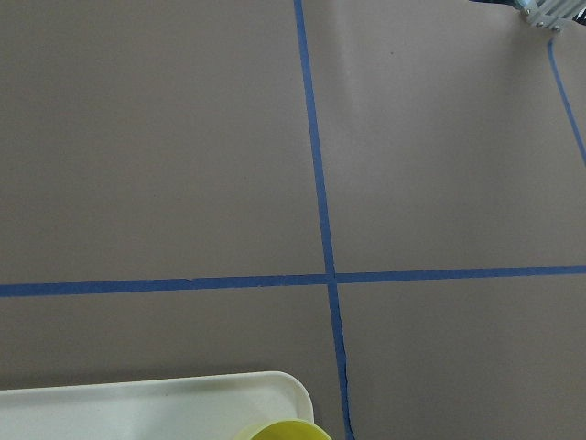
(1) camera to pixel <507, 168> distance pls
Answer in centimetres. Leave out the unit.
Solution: 52.8
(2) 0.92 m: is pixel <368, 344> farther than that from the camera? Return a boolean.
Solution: False
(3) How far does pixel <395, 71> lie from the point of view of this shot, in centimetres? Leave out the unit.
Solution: 52.5
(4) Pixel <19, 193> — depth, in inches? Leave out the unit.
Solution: 13.9
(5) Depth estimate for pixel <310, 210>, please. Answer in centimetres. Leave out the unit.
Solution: 42.8
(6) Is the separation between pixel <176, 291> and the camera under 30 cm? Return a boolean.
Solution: False
